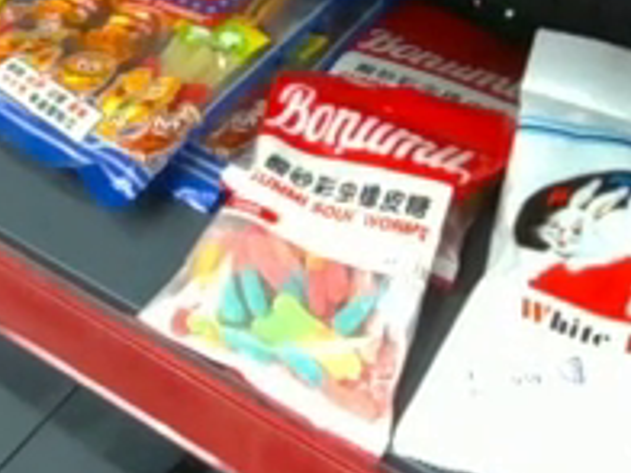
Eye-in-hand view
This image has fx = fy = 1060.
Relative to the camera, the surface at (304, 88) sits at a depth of 53.6 cm.
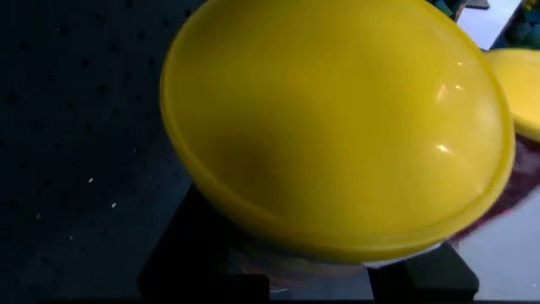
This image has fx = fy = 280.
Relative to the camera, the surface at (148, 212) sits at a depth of 33.1 cm.
